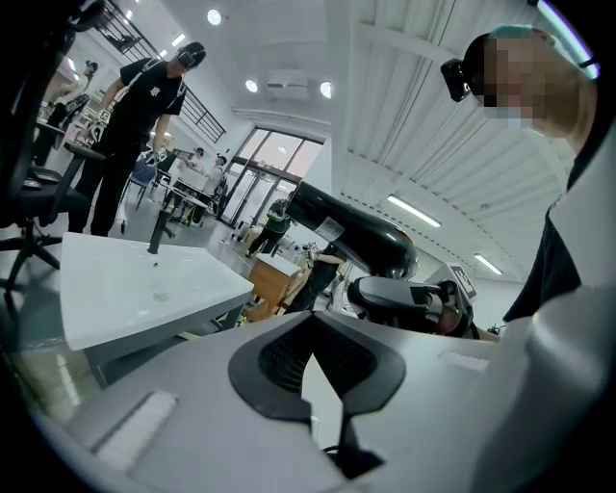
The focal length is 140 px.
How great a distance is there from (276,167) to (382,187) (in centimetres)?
359.9

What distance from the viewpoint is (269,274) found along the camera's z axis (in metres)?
1.373

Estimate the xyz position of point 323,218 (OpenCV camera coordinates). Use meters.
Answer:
(0.016, -0.027, 0.165)

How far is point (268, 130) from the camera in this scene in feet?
15.802

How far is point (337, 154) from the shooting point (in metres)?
2.137

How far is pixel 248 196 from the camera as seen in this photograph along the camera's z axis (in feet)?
15.027

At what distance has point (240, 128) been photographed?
4654 millimetres

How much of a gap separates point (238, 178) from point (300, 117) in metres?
2.983

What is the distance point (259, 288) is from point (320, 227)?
140.4cm

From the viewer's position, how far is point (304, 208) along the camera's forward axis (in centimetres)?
16.4

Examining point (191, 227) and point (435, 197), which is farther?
point (191, 227)

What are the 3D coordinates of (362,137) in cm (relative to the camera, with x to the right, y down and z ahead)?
(73.7, -147.5, 173.4)

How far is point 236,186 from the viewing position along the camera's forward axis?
181.84 inches

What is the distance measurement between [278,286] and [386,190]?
2603mm

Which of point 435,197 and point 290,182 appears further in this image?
point 290,182

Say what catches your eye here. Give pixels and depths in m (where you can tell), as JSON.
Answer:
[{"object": "dryer", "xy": [356, 231], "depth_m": 0.166}, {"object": "counter", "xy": [134, 289]}]

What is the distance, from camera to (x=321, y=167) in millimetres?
4085

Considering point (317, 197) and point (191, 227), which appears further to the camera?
point (191, 227)
